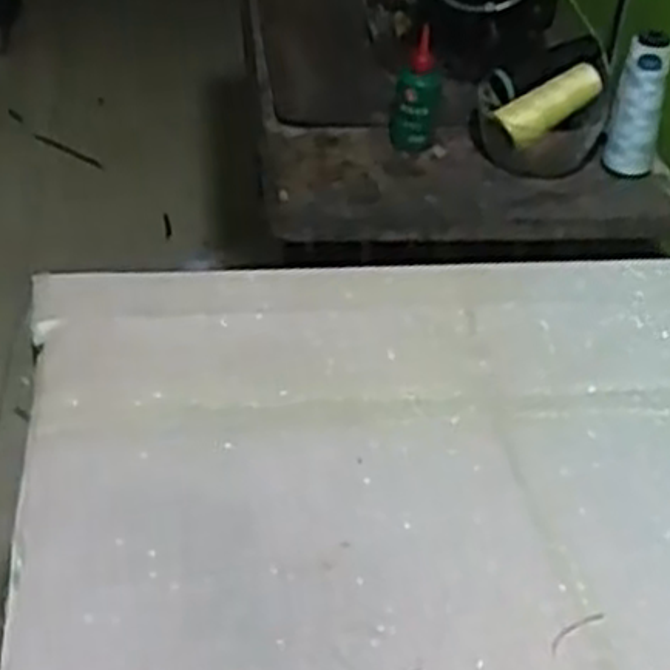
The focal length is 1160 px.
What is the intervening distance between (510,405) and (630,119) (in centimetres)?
34.2

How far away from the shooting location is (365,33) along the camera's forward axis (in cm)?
118.9

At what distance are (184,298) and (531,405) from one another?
0.268 metres

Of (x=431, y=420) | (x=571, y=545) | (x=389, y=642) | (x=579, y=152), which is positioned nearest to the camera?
(x=389, y=642)

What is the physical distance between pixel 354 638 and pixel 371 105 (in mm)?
586

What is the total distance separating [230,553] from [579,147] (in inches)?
20.60

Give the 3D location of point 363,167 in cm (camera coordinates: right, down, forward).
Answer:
(2.6, -15.4, 105.2)

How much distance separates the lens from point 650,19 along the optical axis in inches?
42.33

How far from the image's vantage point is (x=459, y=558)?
71.1 centimetres

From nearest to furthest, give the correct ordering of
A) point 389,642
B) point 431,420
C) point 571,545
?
point 389,642, point 571,545, point 431,420

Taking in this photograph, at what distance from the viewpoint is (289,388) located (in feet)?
2.691

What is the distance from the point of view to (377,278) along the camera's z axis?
2.990 ft

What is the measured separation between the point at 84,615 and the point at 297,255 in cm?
41.1

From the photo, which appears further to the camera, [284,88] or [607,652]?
[284,88]

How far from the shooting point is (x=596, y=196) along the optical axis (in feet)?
3.356

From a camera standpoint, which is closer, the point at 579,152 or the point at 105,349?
the point at 105,349

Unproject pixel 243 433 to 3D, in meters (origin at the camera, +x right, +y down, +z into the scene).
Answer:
(-0.062, 0.066, 0.786)

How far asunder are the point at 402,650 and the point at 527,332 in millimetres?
305

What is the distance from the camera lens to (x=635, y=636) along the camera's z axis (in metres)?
0.666

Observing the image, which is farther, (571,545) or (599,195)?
(599,195)

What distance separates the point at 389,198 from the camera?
1.024 m

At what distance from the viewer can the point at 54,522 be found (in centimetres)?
71.0

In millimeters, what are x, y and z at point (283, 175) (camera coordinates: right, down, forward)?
(-47, -147, 1052)
